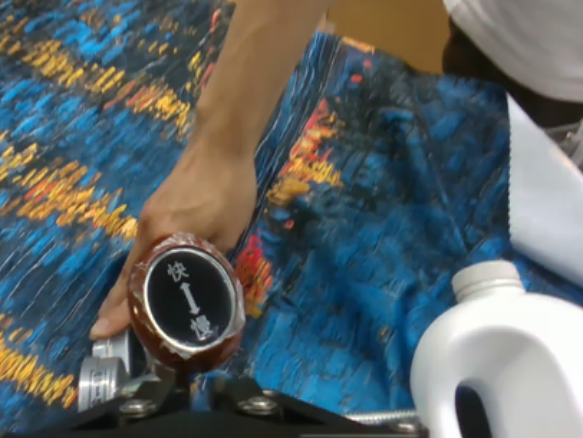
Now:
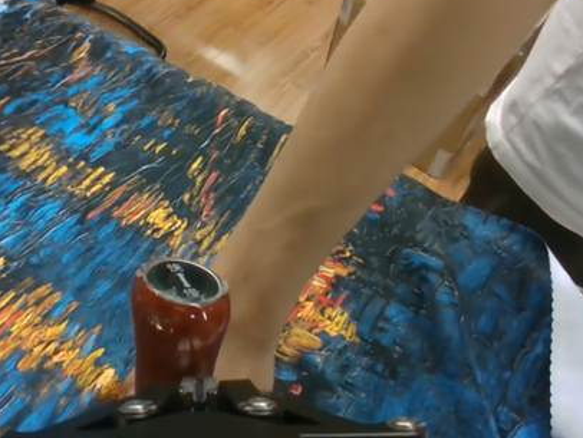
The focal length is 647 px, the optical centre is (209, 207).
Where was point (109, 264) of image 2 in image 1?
[125, 143]
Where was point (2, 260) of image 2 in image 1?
[35, 145]
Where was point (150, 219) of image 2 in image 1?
[157, 105]
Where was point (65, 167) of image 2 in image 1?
[81, 70]
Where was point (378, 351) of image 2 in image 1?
[359, 192]
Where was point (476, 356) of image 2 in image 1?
[445, 189]
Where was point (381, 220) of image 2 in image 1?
[360, 88]
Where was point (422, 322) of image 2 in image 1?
[396, 164]
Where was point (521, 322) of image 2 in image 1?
[487, 160]
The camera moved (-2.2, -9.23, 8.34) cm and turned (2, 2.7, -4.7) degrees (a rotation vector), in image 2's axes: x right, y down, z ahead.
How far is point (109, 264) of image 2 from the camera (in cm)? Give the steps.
In image 1: (125, 143)
Lens distortion: small
Without the rotation = (125, 143) rotated by (-2, -2.7, 4.7) degrees = (99, 157)
Shift in y = 157 - 264 = -107 px
Pixels from centre = 157 - 207 = -50 px
Depth = (focal length * move down - pixels from centre * move ahead) / shift = (647 * (-9.23) - (-50) * 8.34) / (-107) = (-5971.81 - (-417)) / (-107) = -5554.81 / (-107) = 51.9 cm
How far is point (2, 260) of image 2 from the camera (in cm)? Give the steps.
In image 1: (35, 145)
Lens distortion: small
Without the rotation = (35, 145) rotated by (-2, -2.7, 4.7) degrees = (7, 152)
Shift in y = 152 - 260 = -108 px
Pixels from centre = 152 - 207 = -55 px
Depth = (focal length * move down - pixels from centre * move ahead) / shift = (647 * (-9.23) - (-55) * 8.34) / (-108) = (-5971.81 - (-458.7)) / (-108) = -5513.11 / (-108) = 51.0 cm
